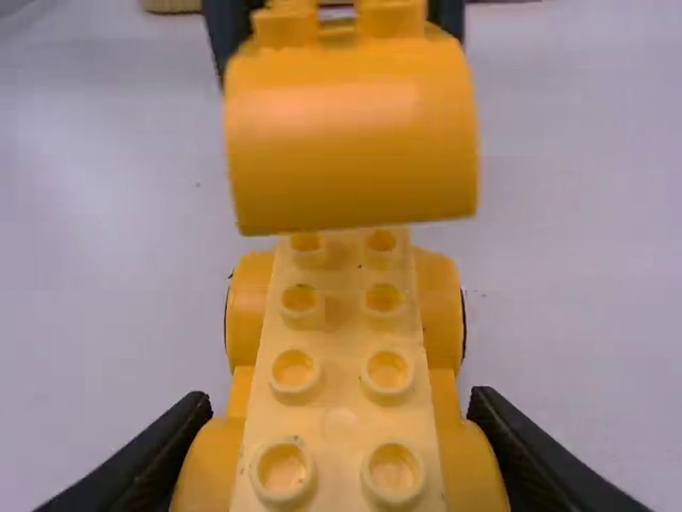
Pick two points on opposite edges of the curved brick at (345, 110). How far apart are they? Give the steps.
Physical size ~ 3.1 cm
Edges: (224, 121), (475, 100)
Apparent size = sqrt((475 - 224)**2 + (121 - 100)**2) = 252 px
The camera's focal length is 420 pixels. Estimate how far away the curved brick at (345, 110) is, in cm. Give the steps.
Depth = focal length * physical size / apparent size = 420 * 3.1 / 252 = 5.2 cm
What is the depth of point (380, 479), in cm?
6.3
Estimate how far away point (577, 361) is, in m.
0.117
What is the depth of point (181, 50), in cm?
29.4
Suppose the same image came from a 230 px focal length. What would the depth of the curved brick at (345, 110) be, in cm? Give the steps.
Depth = focal length * physical size / apparent size = 230 * 3.1 / 252 = 2.8 cm
